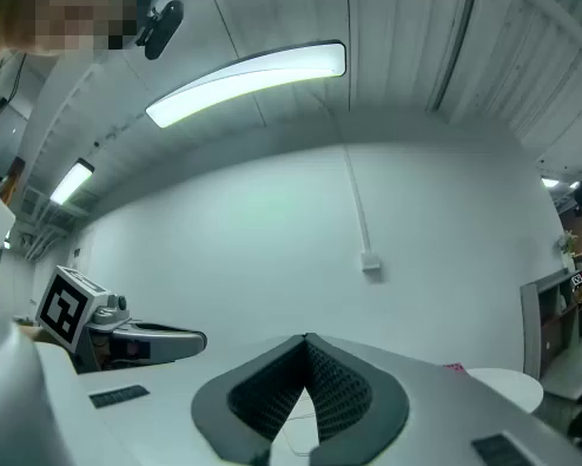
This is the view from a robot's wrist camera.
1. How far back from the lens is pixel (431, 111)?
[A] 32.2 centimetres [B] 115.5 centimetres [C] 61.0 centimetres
B
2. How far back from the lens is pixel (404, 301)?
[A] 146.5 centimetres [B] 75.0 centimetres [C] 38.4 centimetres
B
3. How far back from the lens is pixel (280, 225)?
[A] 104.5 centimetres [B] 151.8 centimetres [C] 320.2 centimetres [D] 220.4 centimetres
A
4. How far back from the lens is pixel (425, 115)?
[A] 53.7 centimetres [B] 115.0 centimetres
B
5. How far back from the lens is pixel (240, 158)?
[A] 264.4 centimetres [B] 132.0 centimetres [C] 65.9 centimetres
B
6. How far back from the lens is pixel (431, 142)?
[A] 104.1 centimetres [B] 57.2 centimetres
A
